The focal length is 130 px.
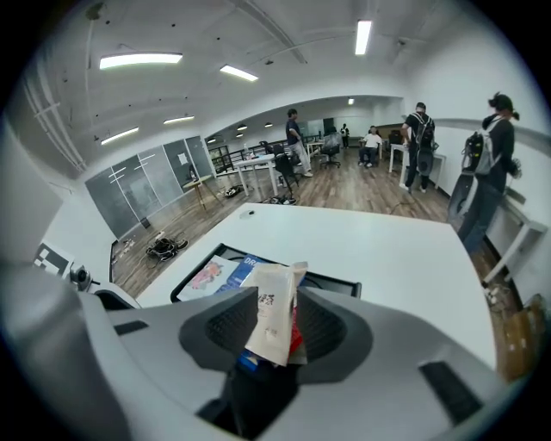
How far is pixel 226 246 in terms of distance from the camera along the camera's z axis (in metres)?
0.242

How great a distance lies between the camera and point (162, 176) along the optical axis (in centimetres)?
348.7

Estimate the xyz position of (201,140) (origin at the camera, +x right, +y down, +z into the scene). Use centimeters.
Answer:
(-314.7, -343.6, 445.1)

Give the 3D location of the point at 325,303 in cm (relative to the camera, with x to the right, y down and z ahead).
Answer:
(3.1, 5.2, 7.2)

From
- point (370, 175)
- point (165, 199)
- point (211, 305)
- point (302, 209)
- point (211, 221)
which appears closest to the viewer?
point (211, 305)

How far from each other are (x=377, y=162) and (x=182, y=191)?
6718mm

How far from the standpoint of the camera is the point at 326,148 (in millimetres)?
3282

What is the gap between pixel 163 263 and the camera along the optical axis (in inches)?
58.07

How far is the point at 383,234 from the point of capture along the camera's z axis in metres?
0.272

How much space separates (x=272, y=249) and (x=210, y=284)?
177mm

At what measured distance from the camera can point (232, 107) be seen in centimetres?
333.6

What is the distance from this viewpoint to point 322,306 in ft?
0.232

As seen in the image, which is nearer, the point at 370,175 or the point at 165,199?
the point at 370,175

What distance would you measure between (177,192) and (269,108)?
4253mm

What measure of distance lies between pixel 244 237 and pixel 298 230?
0.163 metres

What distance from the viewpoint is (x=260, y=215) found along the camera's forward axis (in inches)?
18.64

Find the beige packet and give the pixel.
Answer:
(275,319)

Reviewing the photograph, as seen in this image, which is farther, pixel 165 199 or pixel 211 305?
pixel 165 199
